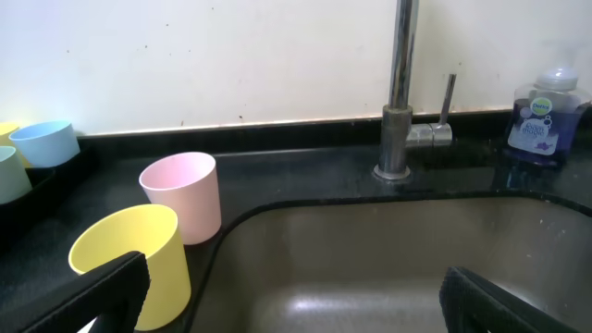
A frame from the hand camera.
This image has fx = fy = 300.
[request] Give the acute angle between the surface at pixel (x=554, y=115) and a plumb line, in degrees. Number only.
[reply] 19
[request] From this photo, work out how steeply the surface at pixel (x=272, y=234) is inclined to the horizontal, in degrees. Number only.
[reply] 83
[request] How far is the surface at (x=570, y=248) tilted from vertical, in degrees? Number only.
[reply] 10
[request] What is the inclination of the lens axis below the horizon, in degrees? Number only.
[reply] 31
